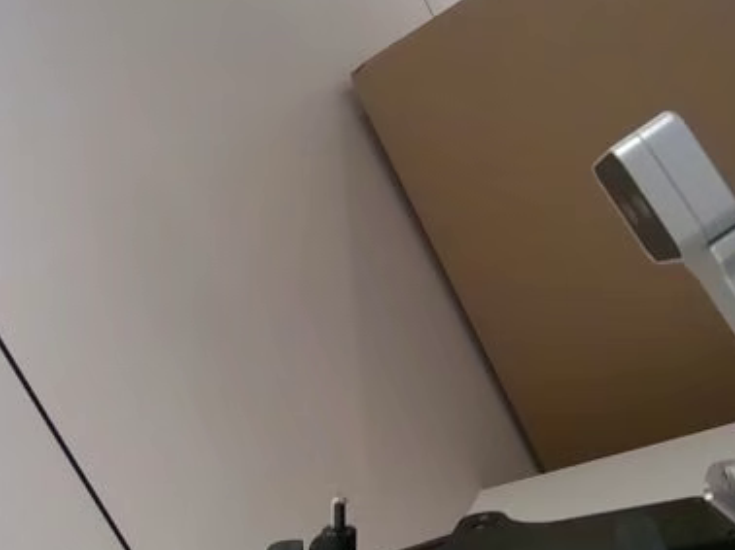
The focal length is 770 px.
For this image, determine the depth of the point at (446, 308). approx. 105.9 cm
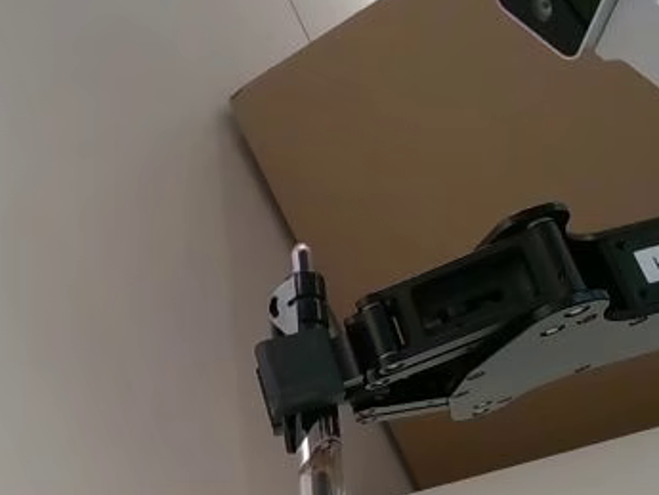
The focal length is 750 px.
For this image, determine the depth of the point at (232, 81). approx. 109.3 cm
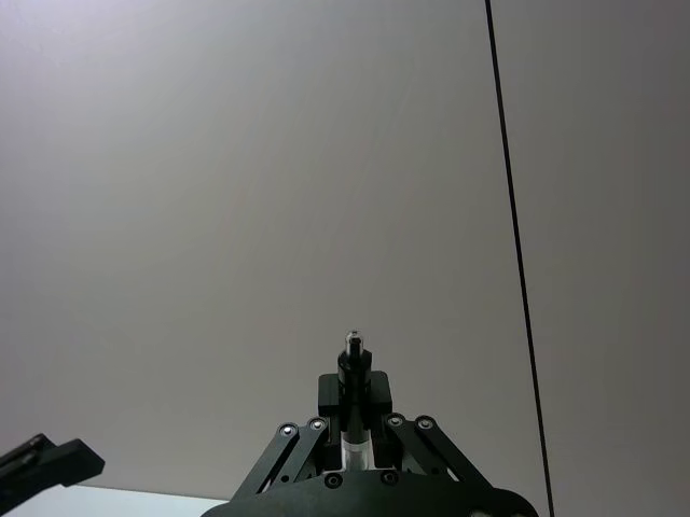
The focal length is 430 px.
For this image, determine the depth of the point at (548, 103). approx. 47.3 cm
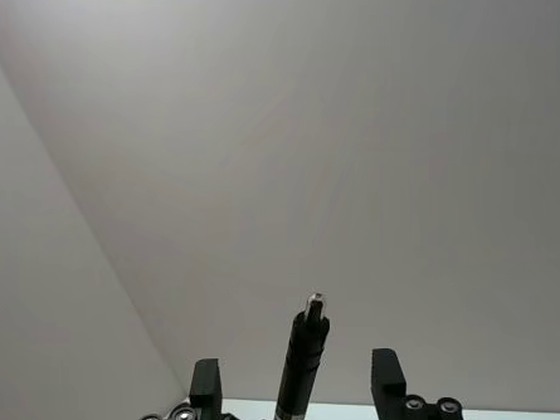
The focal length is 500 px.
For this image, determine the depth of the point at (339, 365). approx. 78.0 cm
